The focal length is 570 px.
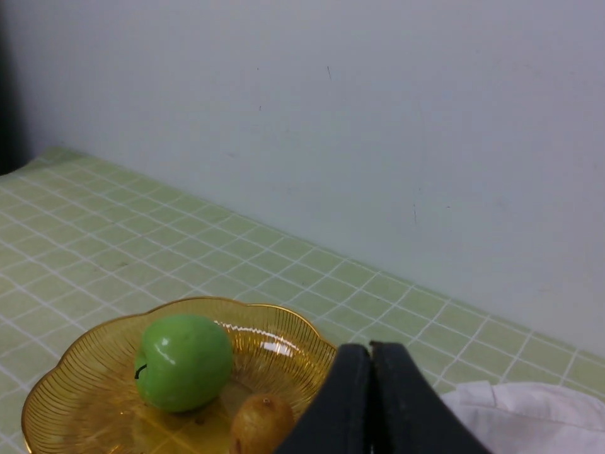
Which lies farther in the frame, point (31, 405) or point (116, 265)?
point (116, 265)

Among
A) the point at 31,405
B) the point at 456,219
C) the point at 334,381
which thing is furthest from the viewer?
the point at 456,219

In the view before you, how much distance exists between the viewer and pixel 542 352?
533 mm

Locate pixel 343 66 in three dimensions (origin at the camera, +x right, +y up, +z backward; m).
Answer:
(0.040, 0.154, -0.550)

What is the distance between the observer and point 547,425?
38.7 centimetres

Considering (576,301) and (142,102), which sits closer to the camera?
(576,301)

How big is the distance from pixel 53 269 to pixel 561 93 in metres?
0.486

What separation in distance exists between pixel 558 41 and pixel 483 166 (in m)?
0.123

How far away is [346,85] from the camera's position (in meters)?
0.557

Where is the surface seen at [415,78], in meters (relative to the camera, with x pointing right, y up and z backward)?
(0.102, 0.134, -0.512)

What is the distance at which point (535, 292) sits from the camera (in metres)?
0.533

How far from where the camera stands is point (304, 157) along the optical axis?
62.4cm

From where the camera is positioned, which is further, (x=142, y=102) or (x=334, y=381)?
(x=142, y=102)

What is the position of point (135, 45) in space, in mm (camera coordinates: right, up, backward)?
(-196, 214, -698)

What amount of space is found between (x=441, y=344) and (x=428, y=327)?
26 millimetres

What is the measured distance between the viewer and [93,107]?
79.0 cm

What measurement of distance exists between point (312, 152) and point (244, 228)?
0.138 metres

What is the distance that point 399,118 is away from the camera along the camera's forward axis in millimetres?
538

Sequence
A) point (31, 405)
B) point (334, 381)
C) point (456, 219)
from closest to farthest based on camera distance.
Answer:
point (334, 381) < point (31, 405) < point (456, 219)

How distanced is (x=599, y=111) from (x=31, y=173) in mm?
650

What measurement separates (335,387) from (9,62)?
2.991 feet

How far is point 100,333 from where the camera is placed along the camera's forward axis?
0.461m

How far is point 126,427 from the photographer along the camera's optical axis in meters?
0.401
